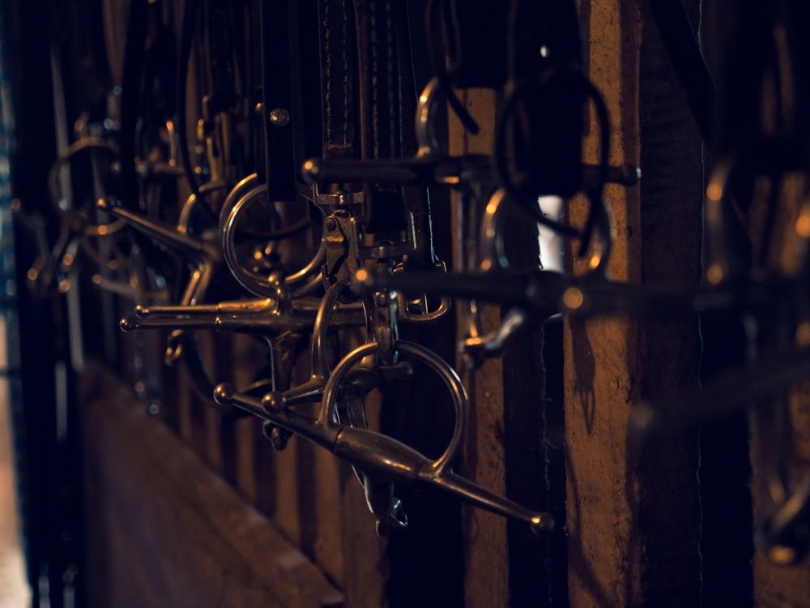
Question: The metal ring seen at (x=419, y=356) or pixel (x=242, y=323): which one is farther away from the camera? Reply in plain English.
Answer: Pixel (x=242, y=323) is the more distant one.

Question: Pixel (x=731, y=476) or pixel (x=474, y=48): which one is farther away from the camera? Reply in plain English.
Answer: Pixel (x=731, y=476) is the more distant one.

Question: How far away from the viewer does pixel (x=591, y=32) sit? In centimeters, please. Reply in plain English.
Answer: Close to 74.6 centimeters.

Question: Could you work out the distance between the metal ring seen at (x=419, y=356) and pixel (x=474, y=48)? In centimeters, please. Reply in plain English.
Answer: It comes to 15.5 centimeters.

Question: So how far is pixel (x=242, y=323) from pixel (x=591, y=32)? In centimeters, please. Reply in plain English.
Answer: About 25.2 centimeters, straight-line.

